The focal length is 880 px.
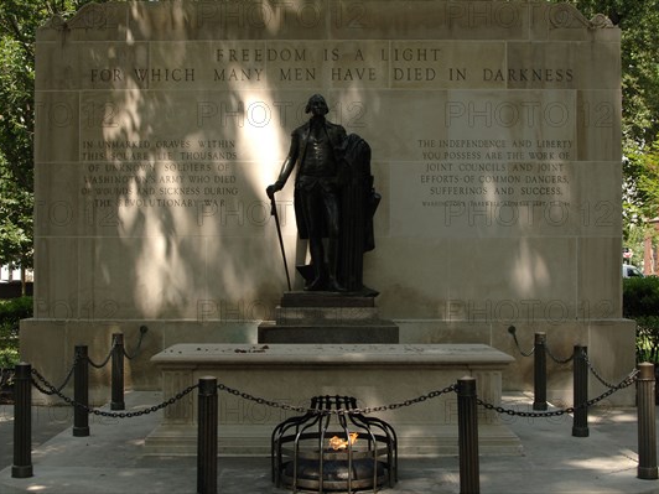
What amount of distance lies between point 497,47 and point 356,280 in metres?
4.79

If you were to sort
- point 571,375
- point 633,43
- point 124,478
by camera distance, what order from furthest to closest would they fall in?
point 633,43
point 571,375
point 124,478

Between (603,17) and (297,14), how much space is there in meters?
4.99

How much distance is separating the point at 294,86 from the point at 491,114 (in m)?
3.24

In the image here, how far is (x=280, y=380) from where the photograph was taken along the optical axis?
10.0 m

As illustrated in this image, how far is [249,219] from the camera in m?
14.2

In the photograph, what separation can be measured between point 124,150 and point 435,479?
8.12 metres

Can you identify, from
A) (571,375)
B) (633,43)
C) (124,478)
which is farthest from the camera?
(633,43)

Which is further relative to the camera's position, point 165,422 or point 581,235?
point 581,235

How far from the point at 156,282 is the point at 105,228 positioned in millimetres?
1216

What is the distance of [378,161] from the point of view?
561 inches

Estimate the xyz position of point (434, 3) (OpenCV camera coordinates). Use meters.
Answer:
(1.71, -3.99, 14.41)

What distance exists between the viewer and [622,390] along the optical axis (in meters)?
14.2

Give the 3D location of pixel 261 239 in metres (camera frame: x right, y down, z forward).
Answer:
(-1.09, -0.12, 14.21)

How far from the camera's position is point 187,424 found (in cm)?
996

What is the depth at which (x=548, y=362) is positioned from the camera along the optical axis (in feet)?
46.2

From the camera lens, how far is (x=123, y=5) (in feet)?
47.0

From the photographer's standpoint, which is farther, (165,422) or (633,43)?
(633,43)

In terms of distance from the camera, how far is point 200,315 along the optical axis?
558 inches

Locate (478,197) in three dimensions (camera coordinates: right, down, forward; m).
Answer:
(2.42, -0.80, 14.27)

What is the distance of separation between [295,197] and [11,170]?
1261 centimetres

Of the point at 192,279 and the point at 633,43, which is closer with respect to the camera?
the point at 192,279

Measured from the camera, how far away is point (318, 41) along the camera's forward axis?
1433 cm
